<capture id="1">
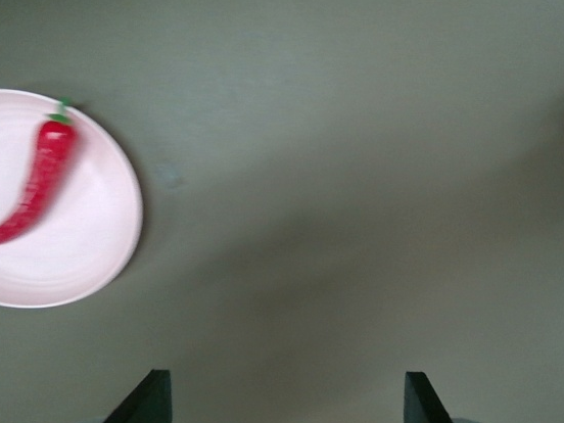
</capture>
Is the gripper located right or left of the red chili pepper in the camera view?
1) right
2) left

1) right

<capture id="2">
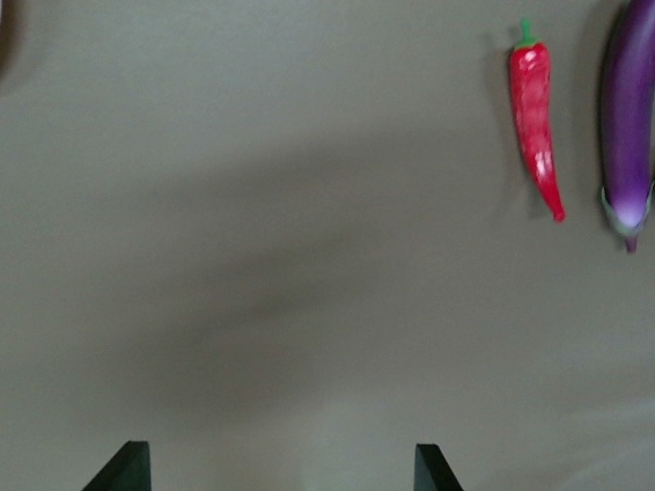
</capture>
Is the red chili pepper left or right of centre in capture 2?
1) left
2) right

2) right

